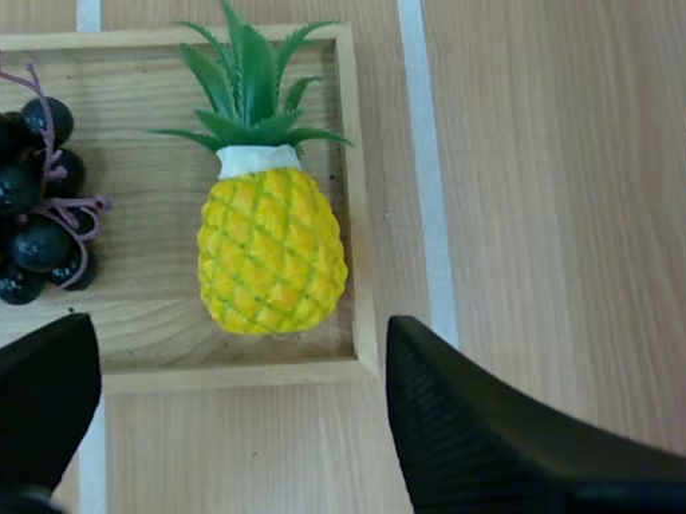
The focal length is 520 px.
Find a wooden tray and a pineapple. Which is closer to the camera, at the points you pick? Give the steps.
Wooden tray: pixel (126, 84), depth ≈ 24.9 cm
Pineapple: pixel (272, 253), depth ≈ 18.2 cm
Comparison: 18.2 < 24.9
Closer to the camera: pineapple
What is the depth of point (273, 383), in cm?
21.7
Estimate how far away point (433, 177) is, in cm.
25.5
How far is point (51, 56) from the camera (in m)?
0.243
